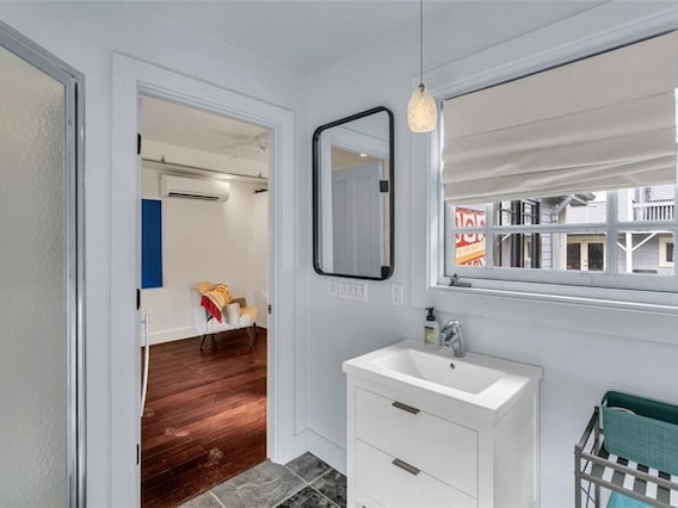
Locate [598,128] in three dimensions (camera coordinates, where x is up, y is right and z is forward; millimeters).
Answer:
(442, 913, 1219)

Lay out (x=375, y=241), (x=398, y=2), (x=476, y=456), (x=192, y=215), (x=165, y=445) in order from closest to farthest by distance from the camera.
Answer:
(x=476, y=456)
(x=398, y=2)
(x=375, y=241)
(x=165, y=445)
(x=192, y=215)

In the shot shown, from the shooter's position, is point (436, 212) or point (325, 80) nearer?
point (436, 212)

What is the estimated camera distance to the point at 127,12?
158 cm

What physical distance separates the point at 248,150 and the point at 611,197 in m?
4.09

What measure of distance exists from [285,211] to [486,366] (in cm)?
139

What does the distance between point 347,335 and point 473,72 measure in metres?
1.45

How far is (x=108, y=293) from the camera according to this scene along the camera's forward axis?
154 cm

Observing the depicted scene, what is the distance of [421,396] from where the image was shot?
1.20 m

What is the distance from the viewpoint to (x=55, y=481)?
4.19ft

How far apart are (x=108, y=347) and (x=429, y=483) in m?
1.37

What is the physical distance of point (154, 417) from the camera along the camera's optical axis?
2768 millimetres

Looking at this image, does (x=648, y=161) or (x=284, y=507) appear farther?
(x=284, y=507)

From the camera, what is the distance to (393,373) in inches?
51.9

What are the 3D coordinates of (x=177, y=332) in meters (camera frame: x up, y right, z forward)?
(-1.04, -2.15, 4.87)

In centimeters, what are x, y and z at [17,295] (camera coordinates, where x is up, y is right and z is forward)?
(-12, -94, 109)

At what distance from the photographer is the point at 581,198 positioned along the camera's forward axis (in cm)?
134

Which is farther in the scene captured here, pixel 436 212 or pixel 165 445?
pixel 165 445

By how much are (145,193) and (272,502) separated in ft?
12.7

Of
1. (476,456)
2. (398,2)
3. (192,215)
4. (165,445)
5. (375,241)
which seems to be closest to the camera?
(476,456)

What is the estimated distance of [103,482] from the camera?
1532 millimetres

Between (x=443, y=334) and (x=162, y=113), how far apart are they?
320 cm

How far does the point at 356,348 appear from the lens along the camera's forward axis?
200 centimetres
